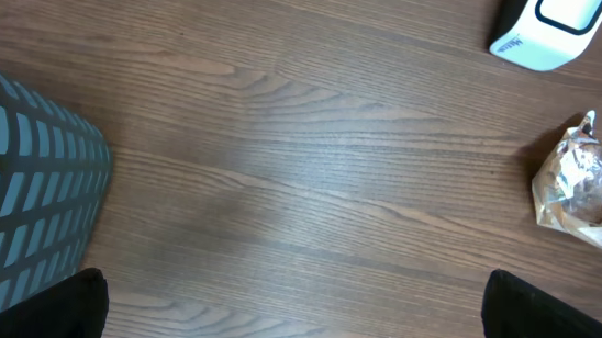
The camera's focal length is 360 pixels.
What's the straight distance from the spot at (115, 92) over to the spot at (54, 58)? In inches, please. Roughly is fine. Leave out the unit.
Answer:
3
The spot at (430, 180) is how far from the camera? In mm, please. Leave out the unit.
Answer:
452
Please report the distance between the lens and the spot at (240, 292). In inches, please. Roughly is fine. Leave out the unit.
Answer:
17
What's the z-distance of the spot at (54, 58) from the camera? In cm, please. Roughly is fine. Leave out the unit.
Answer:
40
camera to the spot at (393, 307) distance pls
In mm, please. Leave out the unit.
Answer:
446
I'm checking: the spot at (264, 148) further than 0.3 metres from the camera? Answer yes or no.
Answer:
Yes.
